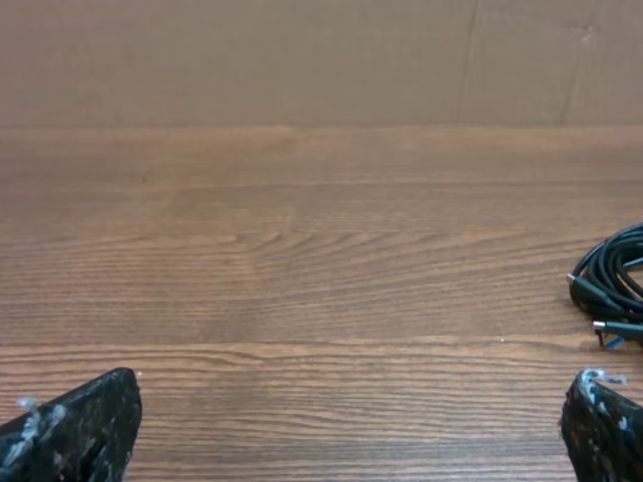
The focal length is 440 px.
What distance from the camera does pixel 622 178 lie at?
1.460 feet

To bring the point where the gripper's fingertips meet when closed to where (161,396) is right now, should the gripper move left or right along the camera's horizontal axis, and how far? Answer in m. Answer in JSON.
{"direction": "left", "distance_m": 0.100}

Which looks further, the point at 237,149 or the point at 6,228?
the point at 237,149

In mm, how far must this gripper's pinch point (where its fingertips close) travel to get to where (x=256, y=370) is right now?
188

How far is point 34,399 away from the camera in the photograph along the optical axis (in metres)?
0.264

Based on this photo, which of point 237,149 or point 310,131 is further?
point 310,131

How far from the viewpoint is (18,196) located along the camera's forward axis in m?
0.463

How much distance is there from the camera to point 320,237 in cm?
38.2

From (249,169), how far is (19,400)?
302mm

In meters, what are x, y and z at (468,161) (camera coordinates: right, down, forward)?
(0.170, -0.092, 0.490)

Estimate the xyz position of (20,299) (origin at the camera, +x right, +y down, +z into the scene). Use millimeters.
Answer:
(-220, 43, 336)

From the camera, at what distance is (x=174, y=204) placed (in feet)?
1.432

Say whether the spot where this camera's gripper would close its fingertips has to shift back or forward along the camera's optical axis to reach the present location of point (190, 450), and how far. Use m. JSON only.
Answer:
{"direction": "forward", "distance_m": 0.137}

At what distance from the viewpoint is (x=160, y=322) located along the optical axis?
1.014 ft

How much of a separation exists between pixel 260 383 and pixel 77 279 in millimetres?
185

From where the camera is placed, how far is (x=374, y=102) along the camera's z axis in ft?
1.877

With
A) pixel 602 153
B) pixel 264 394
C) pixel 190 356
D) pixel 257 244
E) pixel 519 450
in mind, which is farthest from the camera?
pixel 602 153

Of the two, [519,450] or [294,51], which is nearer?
[519,450]

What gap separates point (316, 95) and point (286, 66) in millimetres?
52

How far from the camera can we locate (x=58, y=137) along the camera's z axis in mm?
584

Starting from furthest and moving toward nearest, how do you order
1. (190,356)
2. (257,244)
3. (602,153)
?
(602,153) → (257,244) → (190,356)

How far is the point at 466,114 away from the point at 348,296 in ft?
1.232

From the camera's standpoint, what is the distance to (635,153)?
494 mm

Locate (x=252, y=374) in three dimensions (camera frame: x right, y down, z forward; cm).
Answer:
(-4.2, 8.1, 27.0)

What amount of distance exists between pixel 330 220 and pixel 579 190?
26.2 centimetres

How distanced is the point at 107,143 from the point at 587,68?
618 millimetres

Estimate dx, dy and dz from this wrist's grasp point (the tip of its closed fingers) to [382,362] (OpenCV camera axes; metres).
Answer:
(0.031, 0.042, 0.175)
